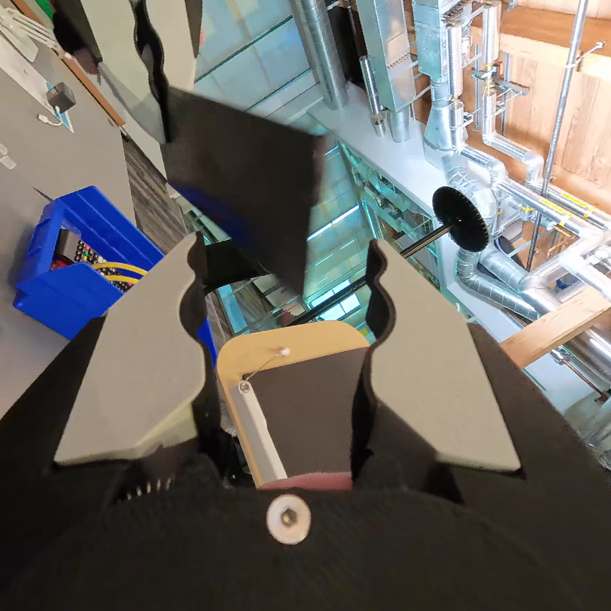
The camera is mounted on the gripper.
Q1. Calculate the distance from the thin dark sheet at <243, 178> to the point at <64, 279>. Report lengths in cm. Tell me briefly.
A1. roughly 31.5cm

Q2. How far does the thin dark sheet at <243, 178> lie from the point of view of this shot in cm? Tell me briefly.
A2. 17.6cm, roughly.

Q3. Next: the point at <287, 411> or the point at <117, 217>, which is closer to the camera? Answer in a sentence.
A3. The point at <287, 411> is closest.

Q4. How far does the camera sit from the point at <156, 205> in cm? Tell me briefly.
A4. Close to 412.7cm.

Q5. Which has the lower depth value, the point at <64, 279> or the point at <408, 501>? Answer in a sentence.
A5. The closer one is the point at <408, 501>.

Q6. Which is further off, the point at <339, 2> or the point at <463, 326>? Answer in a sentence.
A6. I'd go with the point at <339, 2>.

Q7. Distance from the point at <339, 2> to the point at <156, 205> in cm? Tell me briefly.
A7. 315.3cm

